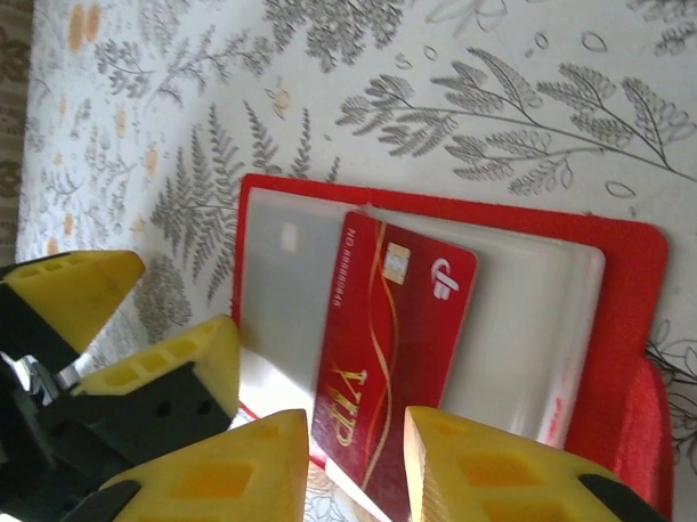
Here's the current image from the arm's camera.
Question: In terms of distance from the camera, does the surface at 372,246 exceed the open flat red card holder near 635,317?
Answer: yes

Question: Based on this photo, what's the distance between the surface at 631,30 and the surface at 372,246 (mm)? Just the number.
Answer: 86

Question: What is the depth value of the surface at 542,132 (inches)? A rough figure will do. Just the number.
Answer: 5

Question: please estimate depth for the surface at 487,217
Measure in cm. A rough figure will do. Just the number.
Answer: 12

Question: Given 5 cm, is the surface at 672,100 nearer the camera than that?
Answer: no

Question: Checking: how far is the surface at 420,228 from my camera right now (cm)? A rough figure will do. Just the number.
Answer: 13

